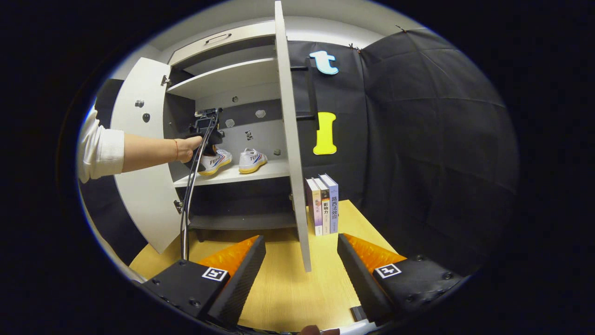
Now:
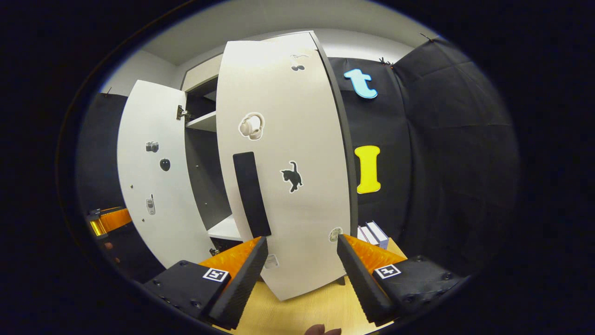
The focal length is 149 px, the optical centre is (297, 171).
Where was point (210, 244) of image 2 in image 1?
[175, 195]
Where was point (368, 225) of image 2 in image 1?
[321, 177]
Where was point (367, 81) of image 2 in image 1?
[330, 60]
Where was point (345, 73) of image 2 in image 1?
[310, 53]
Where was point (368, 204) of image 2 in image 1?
[325, 166]
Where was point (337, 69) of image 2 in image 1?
[304, 50]
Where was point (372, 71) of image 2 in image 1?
[338, 54]
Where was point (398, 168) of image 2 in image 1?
[354, 135]
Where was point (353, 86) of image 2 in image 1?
[315, 64]
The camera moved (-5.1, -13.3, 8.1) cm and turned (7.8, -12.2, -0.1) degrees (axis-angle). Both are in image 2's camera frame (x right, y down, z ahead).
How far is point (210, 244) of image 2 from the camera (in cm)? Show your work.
In image 1: (175, 195)
Lens distortion: too large to triangulate
Estimated depth ≈ 41.2 cm
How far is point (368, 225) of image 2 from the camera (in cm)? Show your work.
In image 1: (321, 177)
Lens distortion: too large to triangulate
Estimated depth ≈ 51.3 cm
